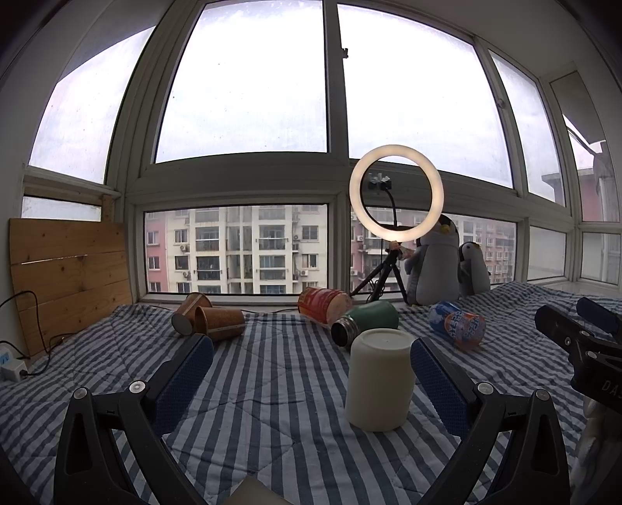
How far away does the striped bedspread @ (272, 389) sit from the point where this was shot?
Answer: approximately 28.3 cm
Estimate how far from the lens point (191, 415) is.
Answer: approximately 20.6 cm
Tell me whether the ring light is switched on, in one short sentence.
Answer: Yes, the ring light is glowing.
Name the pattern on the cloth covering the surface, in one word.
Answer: Striped
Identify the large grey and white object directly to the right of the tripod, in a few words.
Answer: A plush penguin toy
